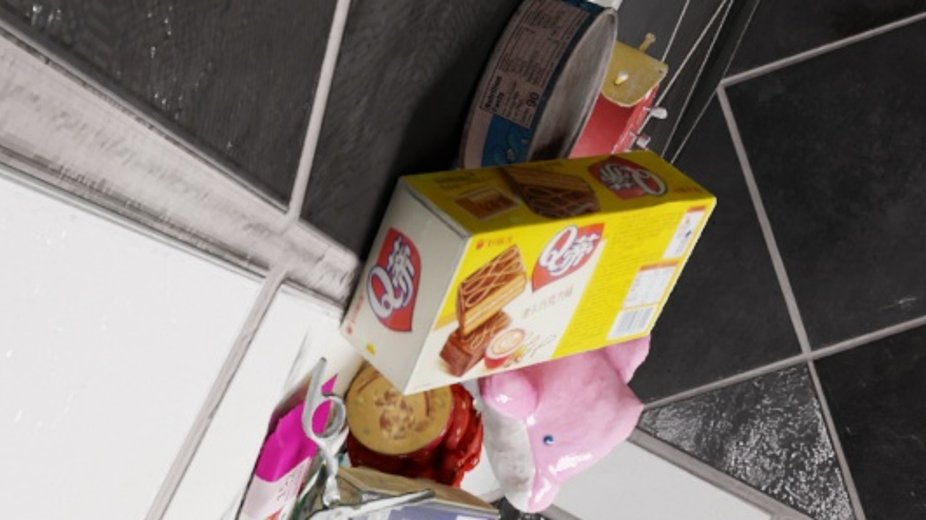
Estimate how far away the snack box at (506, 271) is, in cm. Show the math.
Opposite edges: (354, 288), (698, 240)
Physical span ≈ 20.4 cm
Apparent span = √((698 - 354)² + (288 - 240)²) = 347 px
Focal length ≈ 1600 px
Depth = focal length × physical span / apparent span = 1600 × 20.4 / 347 = 94.1 cm
